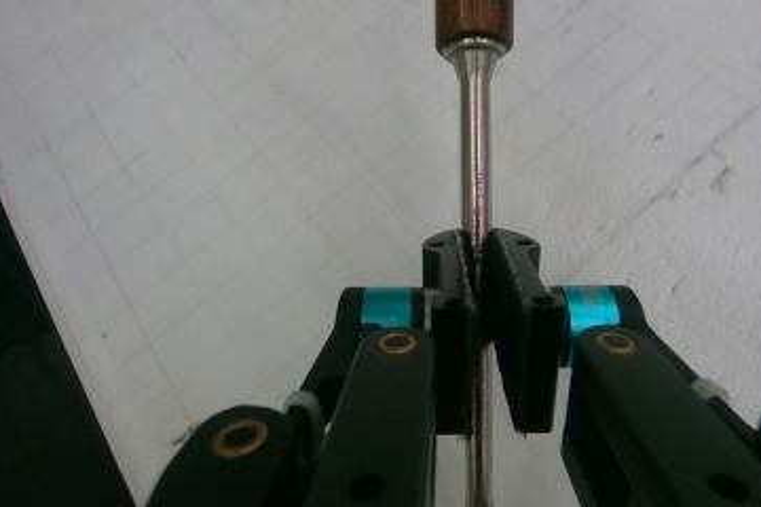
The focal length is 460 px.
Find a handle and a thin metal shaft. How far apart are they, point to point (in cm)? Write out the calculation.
Handle: at (472, 24), depth ≈ 8.7 cm
Thin metal shaft: at (472, 138), depth ≈ 9.2 cm
Gap across the image ≈ 2.1 cm
Depth gap = 9.2 − 8.7 = 0.5 cm
Straight-line distance = √(gap across the image² + depth gap²) = √(2.1² + 0.5²) = 2.2 cm
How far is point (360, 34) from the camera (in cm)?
20.0
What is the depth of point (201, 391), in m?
0.151
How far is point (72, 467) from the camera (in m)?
0.148
